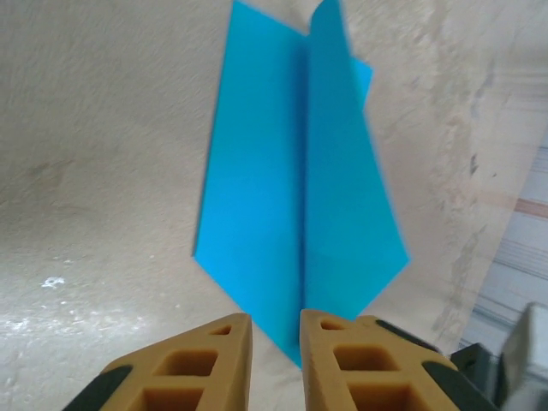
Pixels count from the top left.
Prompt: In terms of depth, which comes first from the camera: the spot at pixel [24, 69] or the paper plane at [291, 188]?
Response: the spot at pixel [24, 69]

